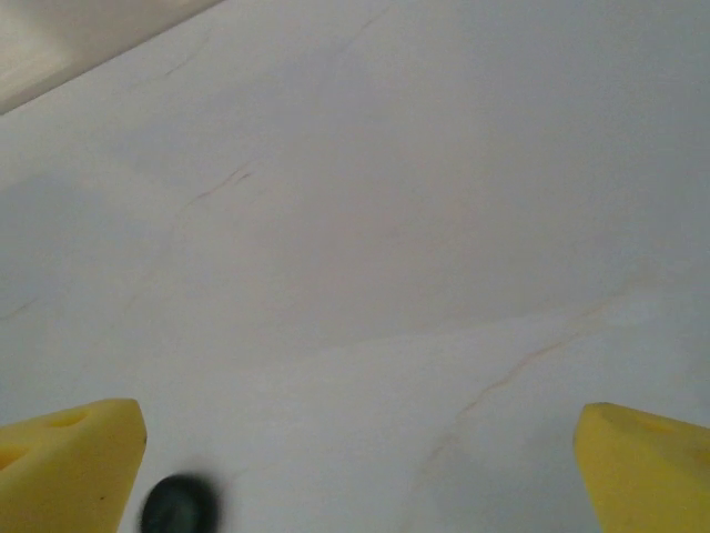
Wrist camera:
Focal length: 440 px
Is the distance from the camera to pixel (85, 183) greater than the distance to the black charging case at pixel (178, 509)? Yep.
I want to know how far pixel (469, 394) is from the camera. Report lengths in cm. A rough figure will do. 22cm.
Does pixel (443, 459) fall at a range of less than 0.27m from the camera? Yep.
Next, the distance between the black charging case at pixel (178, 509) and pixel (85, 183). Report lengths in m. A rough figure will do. 0.32m.
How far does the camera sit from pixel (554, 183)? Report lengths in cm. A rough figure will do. 24cm.
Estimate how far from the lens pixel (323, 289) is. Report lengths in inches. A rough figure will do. 11in.
